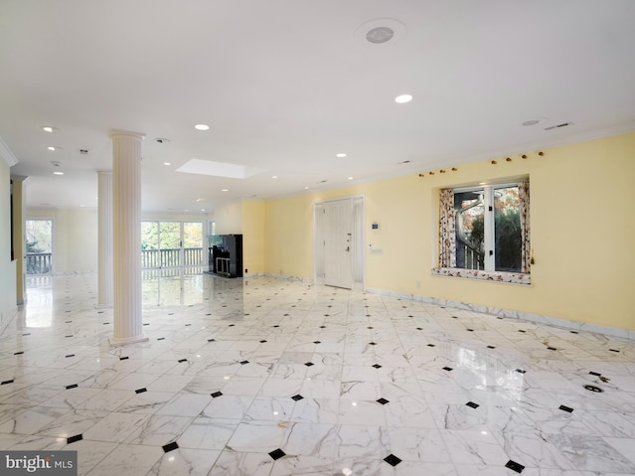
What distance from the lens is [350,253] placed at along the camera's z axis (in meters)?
7.78

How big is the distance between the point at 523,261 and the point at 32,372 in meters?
6.84

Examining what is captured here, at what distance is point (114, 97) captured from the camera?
2987 millimetres

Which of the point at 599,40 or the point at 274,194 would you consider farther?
the point at 274,194

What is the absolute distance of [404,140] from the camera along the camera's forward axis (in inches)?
174

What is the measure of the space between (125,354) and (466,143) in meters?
5.53

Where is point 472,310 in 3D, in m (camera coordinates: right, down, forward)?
(2.81, 1.32, 5.43)

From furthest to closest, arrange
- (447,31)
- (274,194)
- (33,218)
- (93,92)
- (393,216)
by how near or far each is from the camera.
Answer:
(33,218) > (274,194) > (393,216) > (93,92) > (447,31)

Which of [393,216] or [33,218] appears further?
[33,218]

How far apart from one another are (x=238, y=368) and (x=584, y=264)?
4869 millimetres

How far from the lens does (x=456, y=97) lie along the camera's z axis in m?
3.05

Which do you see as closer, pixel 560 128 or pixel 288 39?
pixel 288 39

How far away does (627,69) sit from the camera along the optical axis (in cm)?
256

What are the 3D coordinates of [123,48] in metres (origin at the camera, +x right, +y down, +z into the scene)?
(-1.43, -1.40, 2.21)

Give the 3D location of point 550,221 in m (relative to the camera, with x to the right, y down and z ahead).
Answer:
(3.54, -0.25, 4.55)

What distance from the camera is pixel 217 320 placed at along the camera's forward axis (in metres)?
5.16

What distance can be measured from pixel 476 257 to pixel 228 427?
17.2 feet

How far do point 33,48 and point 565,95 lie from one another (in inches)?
184

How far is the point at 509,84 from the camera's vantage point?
110 inches

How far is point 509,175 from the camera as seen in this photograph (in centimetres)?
498

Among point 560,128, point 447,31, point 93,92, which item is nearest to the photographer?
point 447,31

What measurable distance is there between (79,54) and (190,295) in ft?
19.9

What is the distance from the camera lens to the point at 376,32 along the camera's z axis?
2.06 meters
